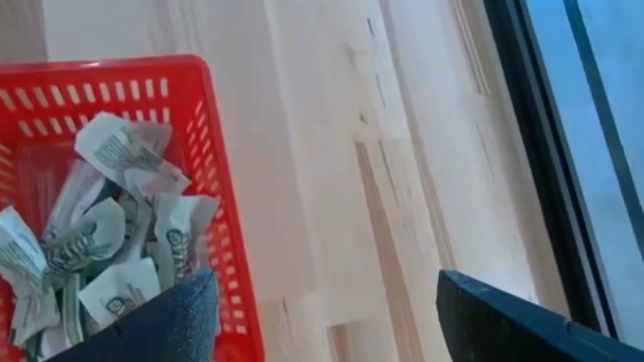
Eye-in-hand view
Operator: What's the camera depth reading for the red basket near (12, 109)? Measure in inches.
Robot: Approx. 7.9 in
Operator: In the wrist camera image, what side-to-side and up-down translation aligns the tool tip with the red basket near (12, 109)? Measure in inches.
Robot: 5.7 in left, then 1.2 in up
